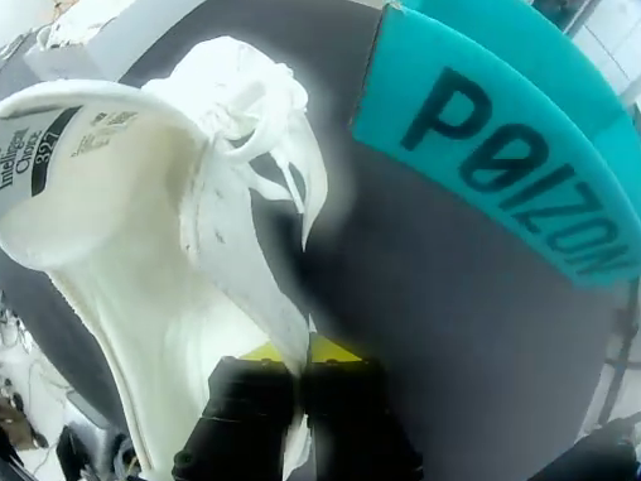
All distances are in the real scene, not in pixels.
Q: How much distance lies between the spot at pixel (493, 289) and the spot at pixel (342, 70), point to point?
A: Roughly 308 millimetres.
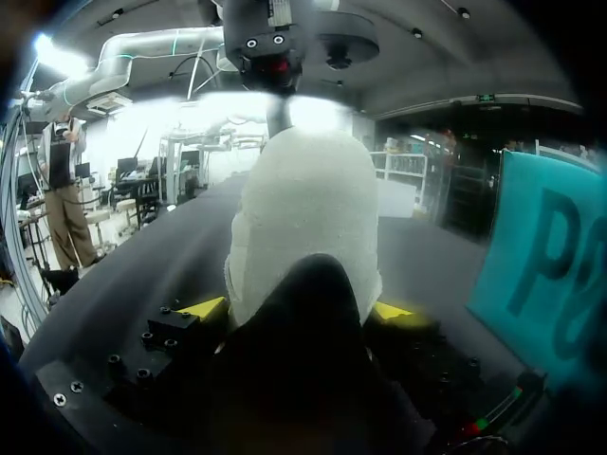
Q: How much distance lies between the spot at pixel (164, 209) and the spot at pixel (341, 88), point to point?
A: Roughly 4815 millimetres.
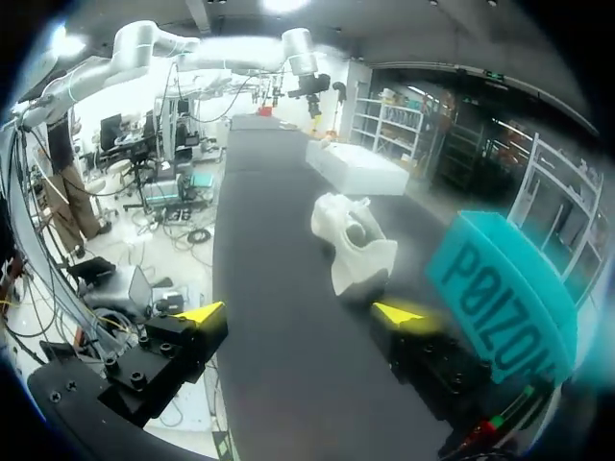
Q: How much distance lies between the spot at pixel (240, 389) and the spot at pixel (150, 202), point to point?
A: Roughly 2118 millimetres.
